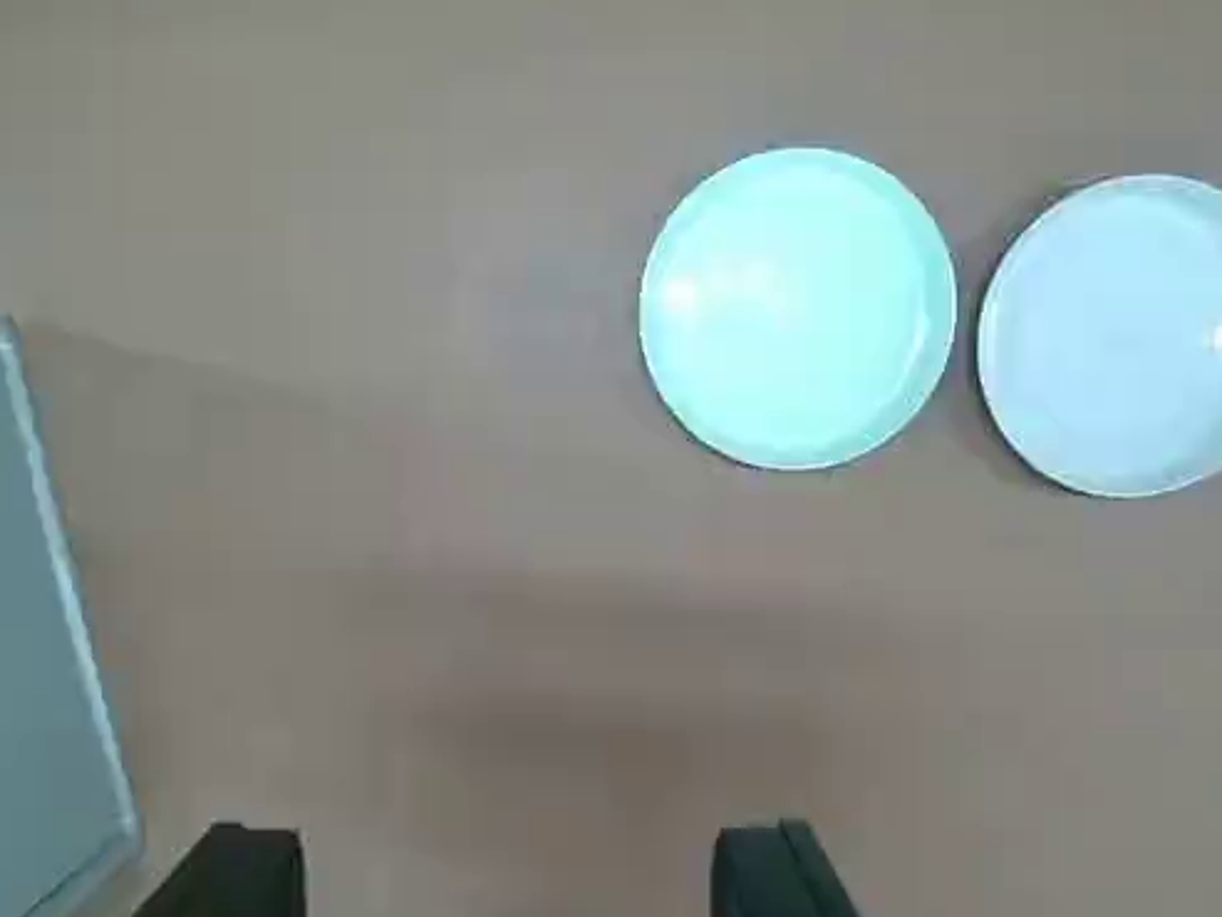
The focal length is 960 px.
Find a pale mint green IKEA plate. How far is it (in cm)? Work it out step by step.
Position in the image: (796, 293)
Edges: (798, 149), (798, 467)
Span in the image = 467 - 149 = 318 px
Real span ≈ 18.4 cm
Depth = focal length × real span / span in the image = 960 × 18.4 / 318 = 55.5 cm
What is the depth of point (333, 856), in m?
0.628
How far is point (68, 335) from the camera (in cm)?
58.9
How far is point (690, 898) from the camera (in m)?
0.624
